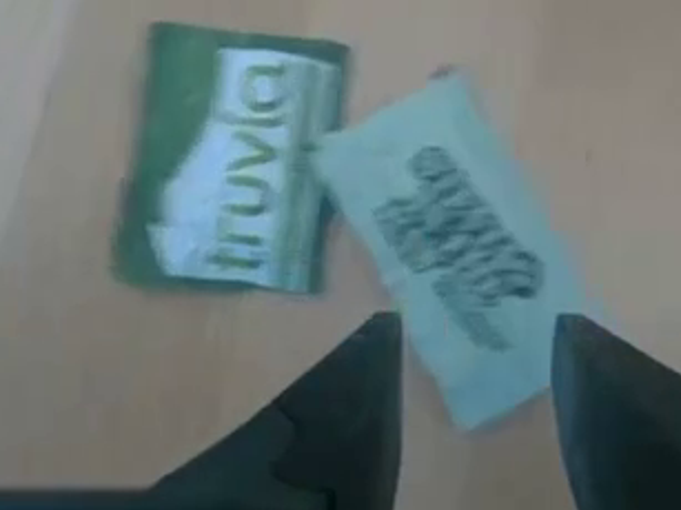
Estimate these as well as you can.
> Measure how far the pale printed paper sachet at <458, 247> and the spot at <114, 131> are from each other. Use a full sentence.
distance from the pale printed paper sachet at <458, 247> to the spot at <114, 131> is roughly 71mm
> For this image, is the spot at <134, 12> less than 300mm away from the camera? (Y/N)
Y
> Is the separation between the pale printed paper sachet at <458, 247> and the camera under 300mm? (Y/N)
Y
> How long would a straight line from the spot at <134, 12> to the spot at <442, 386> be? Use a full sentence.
The distance from the spot at <134, 12> to the spot at <442, 386> is 97mm.
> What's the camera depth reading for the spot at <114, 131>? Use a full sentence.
The picture puts the spot at <114, 131> at a depth of 146mm.
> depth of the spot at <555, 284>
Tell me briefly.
The spot at <555, 284> sits 132mm from the camera.
